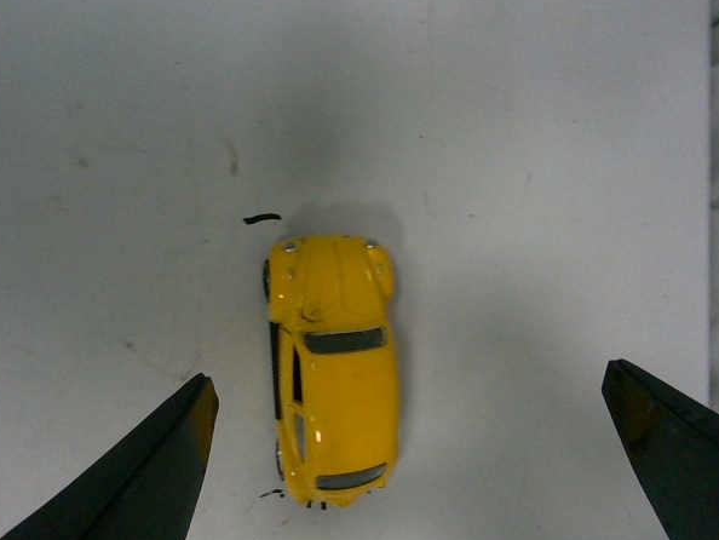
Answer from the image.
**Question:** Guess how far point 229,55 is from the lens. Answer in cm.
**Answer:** 18.5

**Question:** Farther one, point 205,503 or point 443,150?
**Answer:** point 443,150

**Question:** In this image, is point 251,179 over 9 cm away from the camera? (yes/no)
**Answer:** Yes

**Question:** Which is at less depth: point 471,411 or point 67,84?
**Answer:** point 67,84

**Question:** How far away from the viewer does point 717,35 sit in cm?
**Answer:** 26.2

